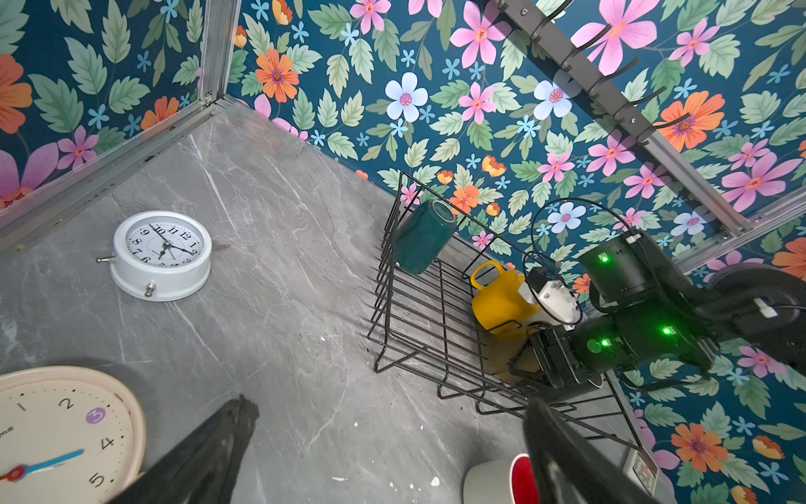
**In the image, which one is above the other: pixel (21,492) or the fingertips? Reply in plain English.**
In the image, the fingertips are above pixel (21,492).

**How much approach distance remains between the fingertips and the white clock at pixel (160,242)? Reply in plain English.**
Ignoring sideways offset, the white clock at pixel (160,242) is ahead of the fingertips along the gripper's pointing direction by 21.3 cm.

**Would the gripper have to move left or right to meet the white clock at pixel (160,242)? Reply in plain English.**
Relative to the end effector, the white clock at pixel (160,242) falls on the left.

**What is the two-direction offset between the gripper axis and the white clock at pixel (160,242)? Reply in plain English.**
To line the gripper up with the white clock at pixel (160,242) in its own frame, it should move 23.5 cm to the left and 3.4 cm down.

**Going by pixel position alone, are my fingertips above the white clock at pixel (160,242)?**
No.

